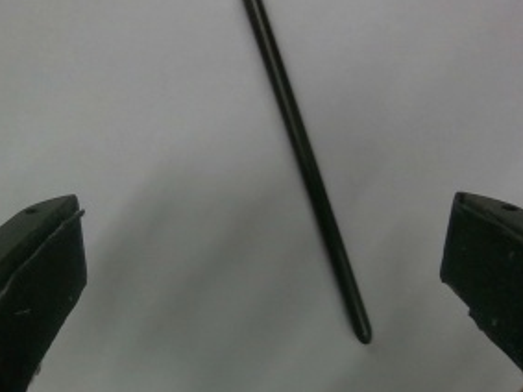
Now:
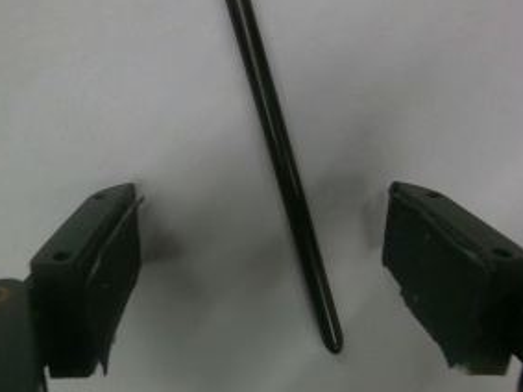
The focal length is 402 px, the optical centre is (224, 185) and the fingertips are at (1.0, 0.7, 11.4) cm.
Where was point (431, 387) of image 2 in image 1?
[474, 374]
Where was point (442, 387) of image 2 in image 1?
[485, 373]
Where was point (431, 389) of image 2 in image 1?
[474, 375]
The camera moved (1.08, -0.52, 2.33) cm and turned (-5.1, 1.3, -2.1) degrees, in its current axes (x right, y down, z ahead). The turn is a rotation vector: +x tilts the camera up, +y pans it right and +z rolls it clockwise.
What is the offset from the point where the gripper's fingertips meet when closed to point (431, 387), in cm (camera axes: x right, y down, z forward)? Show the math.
Match in image 1: (474, 374)
Lens distortion: small
Corrected for the turn = (474, 374) rotated by (5.1, -1.3, 2.1) degrees = (447, 338)
Disparity in y = 338 − 387 = -49 px
Pixels from centre = 338 − 185 = 153 px
Depth = (focal length × move down − pixels from centre × move ahead) / disparity = (402 × (-0.52) − 153 × 2.33) / (-49) = (-209.04 − 356.49) / (-49) = -565.53 / (-49) = 11.5 cm
Right of the camera = (x − centre x) × depth / focal length = (431 − 224) × 11.5 / 402 = 5.9 cm
Down from the camera = (y − centre y) × depth / focal length = (387 − 185) × 11.5 / 402 = 5.8 cm
Offset = (right, down, depth) − fingertips = (5.9, 5.8, 11.5) − (1.0, 0.7, 11.4) = (4.9, 5.1, 0.1) cm
Between the fingers? no
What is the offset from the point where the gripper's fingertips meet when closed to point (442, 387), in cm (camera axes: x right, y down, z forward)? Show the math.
Match in image 1: (485, 373)
Lens distortion: small
Corrected for the turn = (485, 373) rotated by (5.1, -1.3, 2.1) degrees = (457, 337)
Disparity in y = 337 − 387 = -50 px
Pixels from centre = 337 − 185 = 152 px
Depth = (focal length × move down − pixels from centre × move ahead) / disparity = (402 × (-0.52) − 152 × 2.33) / (-50) = (-209.04 − 354.16) / (-50) = -563.2 / (-50) = 11.3 cm
Right of the camera = (x − centre x) × depth / focal length = (442 − 224) × 11.3 / 402 = 6.1 cm
Down from the camera = (y − centre y) × depth / focal length = (387 − 185) × 11.3 / 402 = 5.7 cm
Offset = (right, down, depth) − fingertips = (6.1, 5.7, 11.3) − (1.0, 0.7, 11.4) = (5.1, 5.0, -0.1) cm
Between the fingers? no
